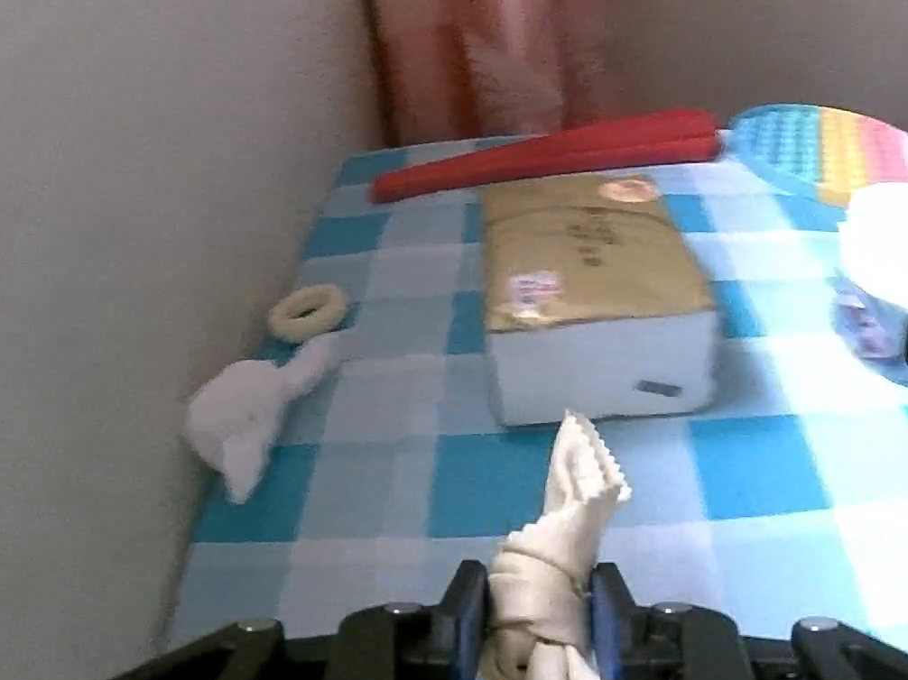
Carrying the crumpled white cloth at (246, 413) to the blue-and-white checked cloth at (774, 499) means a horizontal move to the right in the frame.
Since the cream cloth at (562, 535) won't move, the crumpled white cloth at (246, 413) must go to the right in the image to meet it.
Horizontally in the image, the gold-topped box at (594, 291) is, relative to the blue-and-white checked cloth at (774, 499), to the left.
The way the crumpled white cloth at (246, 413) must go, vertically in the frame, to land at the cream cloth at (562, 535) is down.
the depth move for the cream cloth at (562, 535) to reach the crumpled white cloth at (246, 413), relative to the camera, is farther
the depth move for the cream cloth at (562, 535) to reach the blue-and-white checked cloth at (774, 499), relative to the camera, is farther
